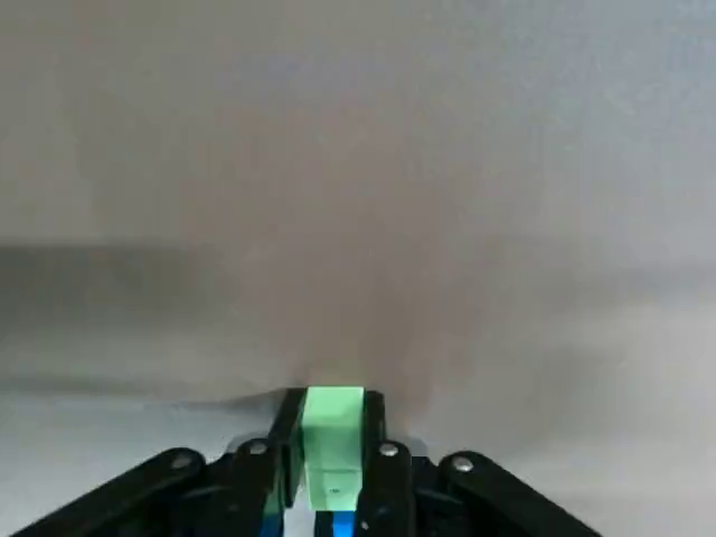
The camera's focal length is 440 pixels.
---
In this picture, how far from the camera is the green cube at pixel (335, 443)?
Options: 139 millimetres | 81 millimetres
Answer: 139 millimetres
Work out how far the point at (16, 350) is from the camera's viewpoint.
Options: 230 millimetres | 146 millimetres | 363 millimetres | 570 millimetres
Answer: 146 millimetres
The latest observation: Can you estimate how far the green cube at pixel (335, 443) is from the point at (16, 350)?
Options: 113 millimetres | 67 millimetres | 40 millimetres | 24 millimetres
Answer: 113 millimetres
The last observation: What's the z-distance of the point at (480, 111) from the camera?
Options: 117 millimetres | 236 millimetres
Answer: 117 millimetres
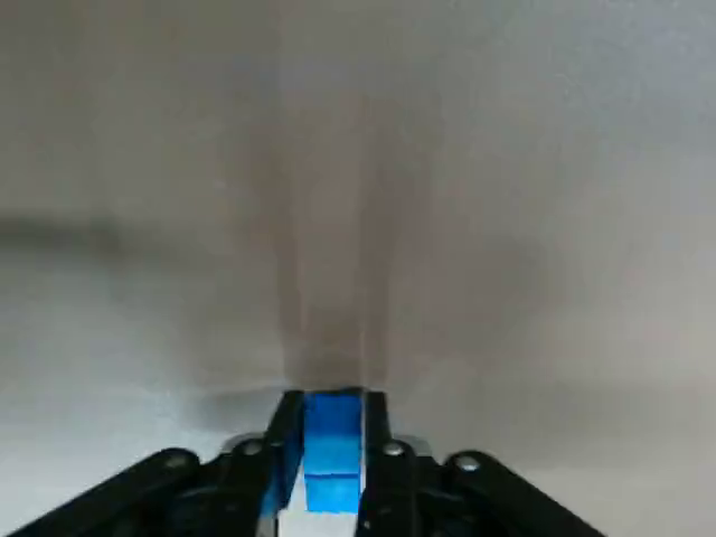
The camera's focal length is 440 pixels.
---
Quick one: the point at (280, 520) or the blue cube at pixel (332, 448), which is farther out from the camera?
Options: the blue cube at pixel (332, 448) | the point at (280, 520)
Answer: the point at (280, 520)
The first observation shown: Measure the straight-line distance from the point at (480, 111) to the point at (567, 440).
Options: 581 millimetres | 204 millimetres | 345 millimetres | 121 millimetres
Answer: 121 millimetres
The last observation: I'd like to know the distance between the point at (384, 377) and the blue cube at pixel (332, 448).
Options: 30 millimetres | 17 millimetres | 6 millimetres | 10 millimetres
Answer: 30 millimetres
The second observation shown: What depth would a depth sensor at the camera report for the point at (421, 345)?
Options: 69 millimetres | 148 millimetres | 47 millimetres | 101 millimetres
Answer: 148 millimetres
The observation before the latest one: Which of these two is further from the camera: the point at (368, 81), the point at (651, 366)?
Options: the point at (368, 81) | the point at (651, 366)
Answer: the point at (651, 366)
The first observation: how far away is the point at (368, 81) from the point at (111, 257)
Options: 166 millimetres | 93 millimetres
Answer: 93 millimetres
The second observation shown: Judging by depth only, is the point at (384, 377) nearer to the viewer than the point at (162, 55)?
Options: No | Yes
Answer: No
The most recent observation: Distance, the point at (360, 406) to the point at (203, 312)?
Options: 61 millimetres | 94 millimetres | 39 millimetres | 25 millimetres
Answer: 61 millimetres
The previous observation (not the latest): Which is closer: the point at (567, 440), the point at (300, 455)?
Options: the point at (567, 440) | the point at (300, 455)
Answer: the point at (300, 455)
